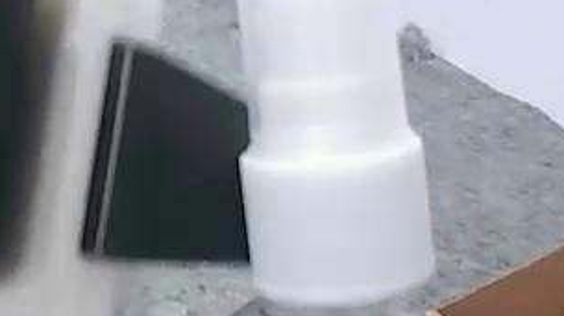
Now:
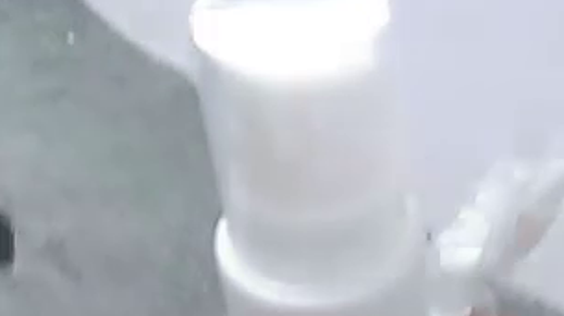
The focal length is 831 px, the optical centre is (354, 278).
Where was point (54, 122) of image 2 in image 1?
[225, 53]
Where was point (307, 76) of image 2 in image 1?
moved
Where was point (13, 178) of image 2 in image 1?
hidden
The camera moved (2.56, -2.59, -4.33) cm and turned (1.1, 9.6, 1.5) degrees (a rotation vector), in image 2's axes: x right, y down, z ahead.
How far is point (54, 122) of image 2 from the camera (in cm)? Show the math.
In image 1: (225, 53)
Lens distortion: small
With the camera's turn undone = (225, 53) rotated by (-1.1, -9.6, -1.5) degrees = (72, 66)
Parallax in y = 66 - 122 = -56 px
Pixels from centre = 66 - 278 = -212 px
Depth = (focal length * move down - pixels from centre * move ahead) / parallax = (831 * (-2.59) - (-212) * (-4.33)) / (-56) = (-2152.29 - 917.96) / (-56) = -3070.25 / (-56) = 54.8 cm
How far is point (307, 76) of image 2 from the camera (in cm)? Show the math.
In image 1: it moved, so can't triangulate
Estimated depth ≈ 7.4 cm
